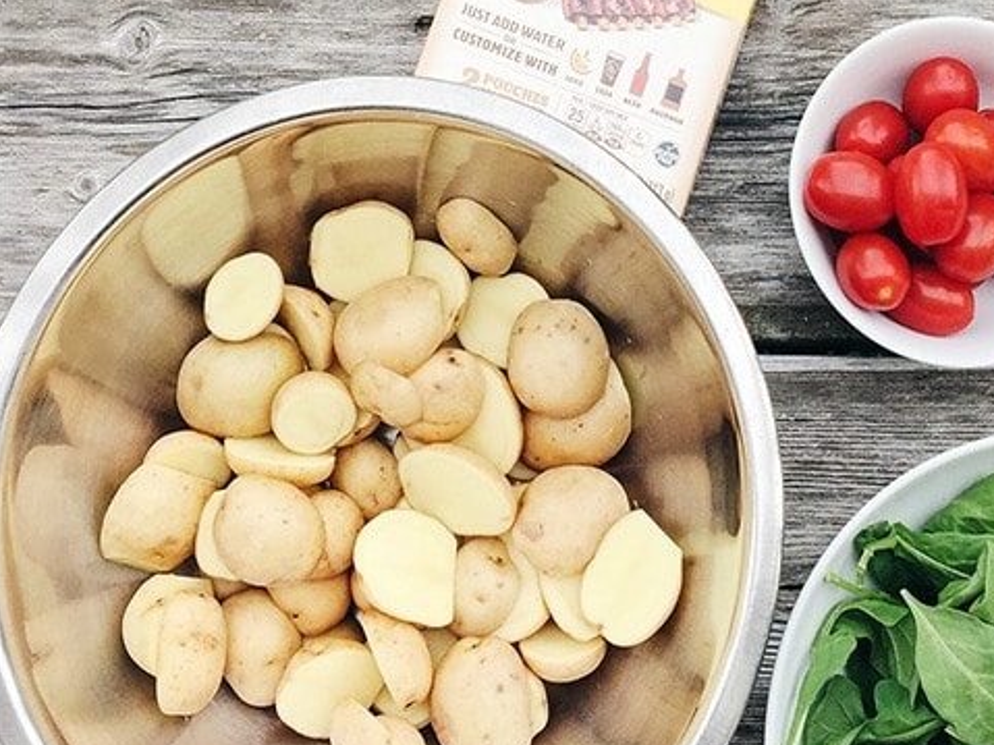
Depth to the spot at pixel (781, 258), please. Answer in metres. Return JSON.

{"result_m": 0.797}

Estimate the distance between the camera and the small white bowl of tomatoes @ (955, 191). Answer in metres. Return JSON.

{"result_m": 0.737}

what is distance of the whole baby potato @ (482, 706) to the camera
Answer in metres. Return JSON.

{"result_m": 0.701}

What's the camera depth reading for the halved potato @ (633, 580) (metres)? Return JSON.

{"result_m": 0.711}

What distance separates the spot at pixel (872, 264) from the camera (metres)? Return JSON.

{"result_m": 0.747}

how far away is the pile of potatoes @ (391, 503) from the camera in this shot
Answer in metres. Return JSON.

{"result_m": 0.743}

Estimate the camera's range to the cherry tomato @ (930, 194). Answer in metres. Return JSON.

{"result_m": 0.737}

